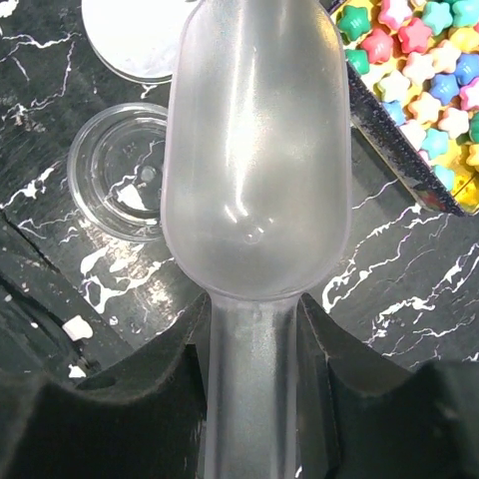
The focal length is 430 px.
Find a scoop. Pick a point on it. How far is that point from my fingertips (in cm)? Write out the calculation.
Where the fingertips would meet: pixel (255, 299), depth ~ 14.9 cm
Scoop: pixel (255, 197), depth ~ 12.0 cm
Forward = object depth - fingertip depth = 12.0 - 14.9 = -2.9 cm
Right of the fingertips ~ 0.0 cm
Down from the fingertips ~ -3.2 cm
Straight-line distance = sqrt(forward**2 + right**2 + down**2) = sqrt((-2.9)**2 + 0.0**2 + (-3.2)**2) = 4.3 cm
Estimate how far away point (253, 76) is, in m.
0.14
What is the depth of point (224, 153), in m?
0.12
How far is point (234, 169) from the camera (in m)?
0.12
